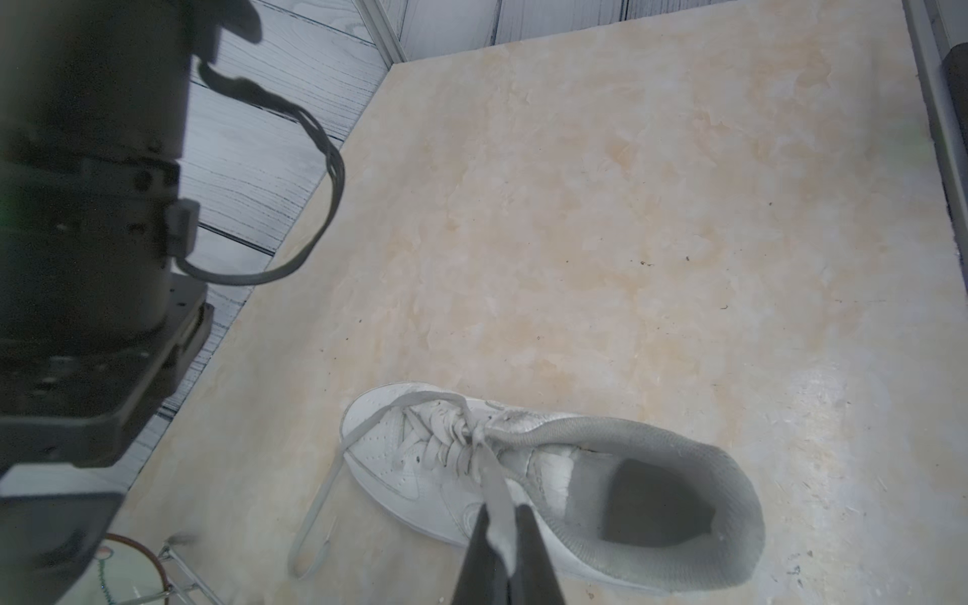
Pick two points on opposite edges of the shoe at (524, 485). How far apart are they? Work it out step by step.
Physical size ≈ 25.3 cm
Edges: (342, 454), (763, 526)
Apparent size = √((763 - 342)² + (526 - 454)²) = 427 px
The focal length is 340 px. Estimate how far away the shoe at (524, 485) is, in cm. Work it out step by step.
Depth = focal length · physical size / apparent size = 340 · 25.3 / 427 = 20.1 cm
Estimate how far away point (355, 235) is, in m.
0.44
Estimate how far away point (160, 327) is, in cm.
14.7
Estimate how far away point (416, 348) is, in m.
0.34
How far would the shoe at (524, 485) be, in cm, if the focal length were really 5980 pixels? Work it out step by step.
Depth = focal length · physical size / apparent size = 5980 · 25.3 / 427 = 354.3 cm
